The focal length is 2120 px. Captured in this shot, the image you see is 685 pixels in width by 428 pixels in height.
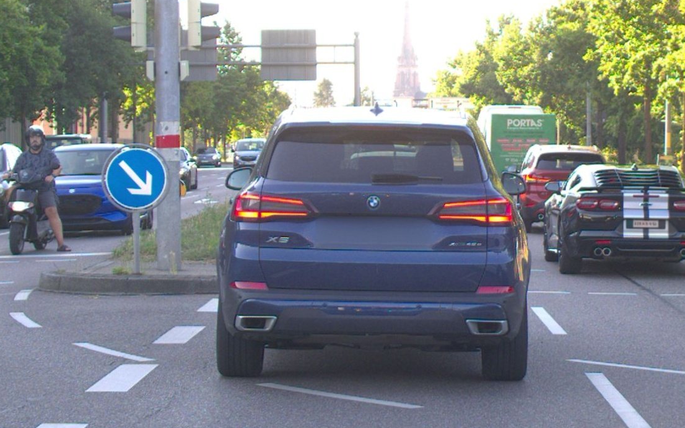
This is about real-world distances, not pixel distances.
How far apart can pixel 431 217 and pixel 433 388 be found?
5.12ft

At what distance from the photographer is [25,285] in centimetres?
2209

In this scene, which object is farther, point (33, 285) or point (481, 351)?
point (33, 285)

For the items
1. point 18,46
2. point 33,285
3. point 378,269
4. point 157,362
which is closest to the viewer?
point 378,269

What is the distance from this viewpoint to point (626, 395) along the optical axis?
13.0m

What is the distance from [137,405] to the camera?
12406 mm

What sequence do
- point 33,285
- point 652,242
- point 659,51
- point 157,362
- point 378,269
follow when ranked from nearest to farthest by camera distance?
point 378,269 → point 157,362 → point 33,285 → point 652,242 → point 659,51

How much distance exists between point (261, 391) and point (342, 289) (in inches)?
39.9

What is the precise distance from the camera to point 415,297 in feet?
40.2

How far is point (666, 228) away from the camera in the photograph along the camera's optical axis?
80.0ft

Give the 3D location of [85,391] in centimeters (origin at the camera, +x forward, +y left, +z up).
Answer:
(1294, 155, -106)

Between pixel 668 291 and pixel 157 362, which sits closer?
pixel 157 362

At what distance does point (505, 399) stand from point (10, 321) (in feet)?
20.7

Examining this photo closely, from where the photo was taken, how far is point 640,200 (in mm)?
24511

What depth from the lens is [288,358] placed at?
13.0m

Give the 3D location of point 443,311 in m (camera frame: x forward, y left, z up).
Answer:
(12.23, -0.58, -0.56)

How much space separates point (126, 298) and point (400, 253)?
843 cm

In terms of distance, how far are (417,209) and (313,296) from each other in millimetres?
778

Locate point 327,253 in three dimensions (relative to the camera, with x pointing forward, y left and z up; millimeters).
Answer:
(12309, 86, -223)

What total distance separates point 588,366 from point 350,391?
7.57 feet

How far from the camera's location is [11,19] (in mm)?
77152

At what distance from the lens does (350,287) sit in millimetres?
12266

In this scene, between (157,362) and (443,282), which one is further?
(157,362)
